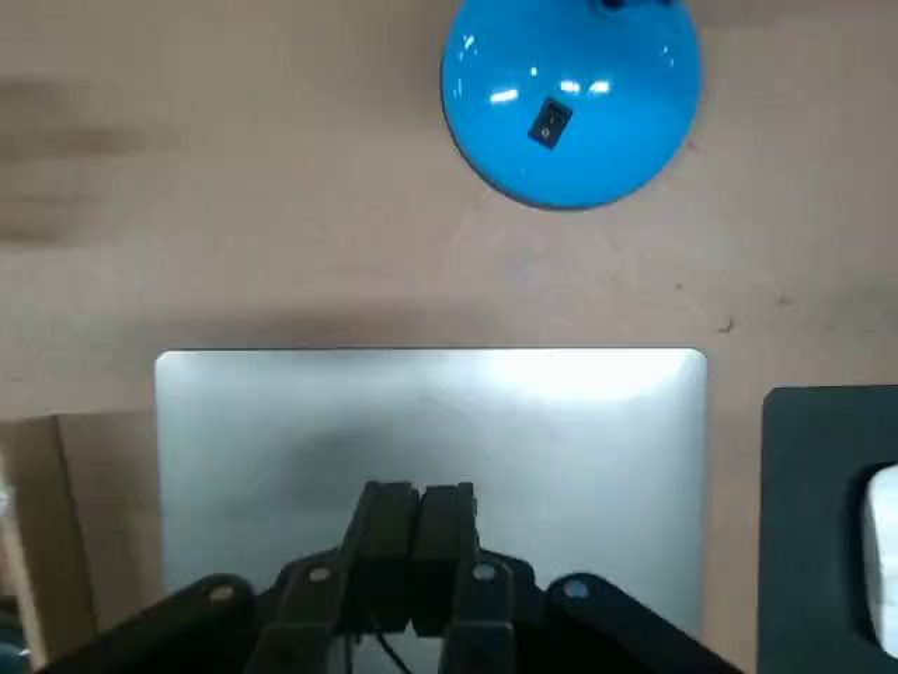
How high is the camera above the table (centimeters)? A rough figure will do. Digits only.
30
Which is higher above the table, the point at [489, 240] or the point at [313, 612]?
point at [313, 612]
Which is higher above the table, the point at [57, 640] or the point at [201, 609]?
point at [201, 609]
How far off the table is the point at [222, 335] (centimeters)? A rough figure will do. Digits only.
0
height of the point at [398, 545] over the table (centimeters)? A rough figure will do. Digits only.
19
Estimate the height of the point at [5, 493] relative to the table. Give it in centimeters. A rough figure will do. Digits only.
4
